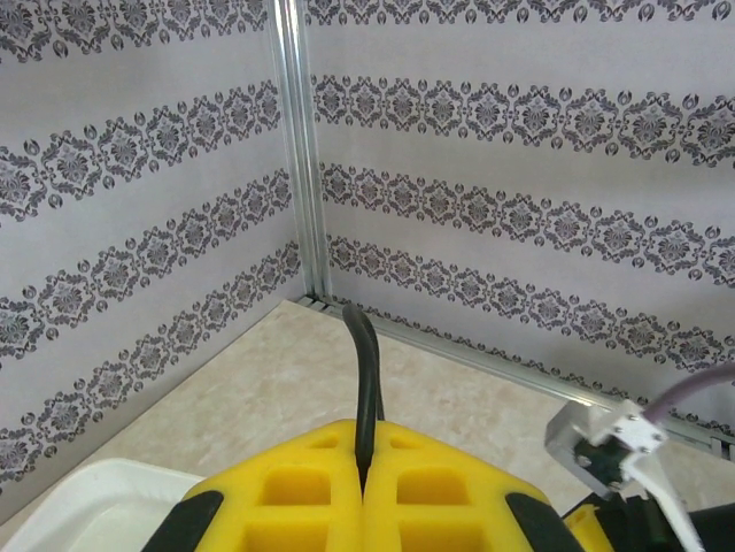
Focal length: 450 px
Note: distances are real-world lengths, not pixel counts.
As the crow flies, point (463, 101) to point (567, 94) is 0.12 metres.
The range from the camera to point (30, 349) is 0.48 metres.
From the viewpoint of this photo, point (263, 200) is 0.72 metres away.
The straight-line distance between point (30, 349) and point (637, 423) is 0.55 metres.
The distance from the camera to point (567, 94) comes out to 0.51 metres.
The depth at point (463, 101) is 0.57 metres.
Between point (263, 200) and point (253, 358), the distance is 0.25 metres.
